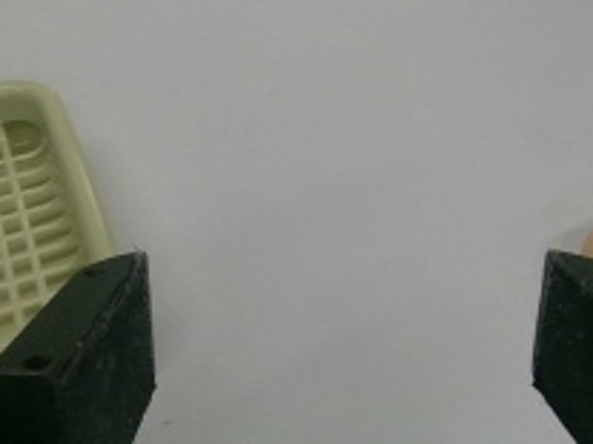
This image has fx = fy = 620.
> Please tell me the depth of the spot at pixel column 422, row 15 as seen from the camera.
34.1 centimetres.
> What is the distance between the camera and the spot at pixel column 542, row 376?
9.6 centimetres.
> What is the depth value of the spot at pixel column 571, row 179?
26.2 centimetres.
